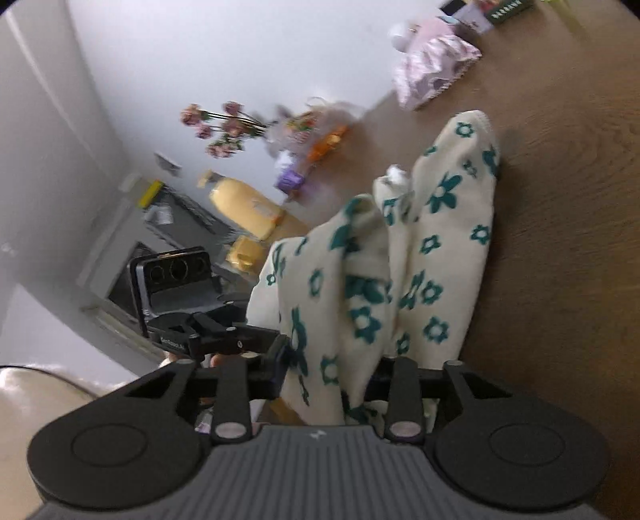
Q: Please give distance of point (260,252) from point (251,335). I need it in millimeters. Answer in a sentence.
A: The segment joining point (260,252) and point (251,335) has a length of 723 millimetres.
Q: Please give distance of point (508,224) from point (105,264). I need it in millimeters. Answer in a sentence.
A: The segment joining point (508,224) and point (105,264) has a length of 4458 millimetres.
Q: Please give distance of point (357,257) from point (533,129). I need it in millimeters. Answer in a sentence.
A: The segment joining point (357,257) and point (533,129) has a length of 203 millimetres.
Q: Need depth of point (533,129) from the camera. I need it in millimeters. Answer in a sentence.
A: Measured from the camera, point (533,129) is 177 millimetres away.
Q: Which one is less deep in the scene, point (260,252) or point (472,143)? Answer in a sentence.
A: Of point (260,252) and point (472,143), the one in front from the camera's view is point (472,143).
Q: Which object, point (357,257) or point (105,264), has more distance to the camera? Answer in a sentence.
A: Comparing how far point (357,257) and point (105,264) are from the camera, the farther is point (105,264).
Q: So how far away from us is point (508,224) in this picture in millimeters? Answer in a sentence.
A: The camera depth at point (508,224) is 164 millimetres.
Q: 300 millimetres: is point (251,335) farther than that from the camera? Return a boolean.
A: false
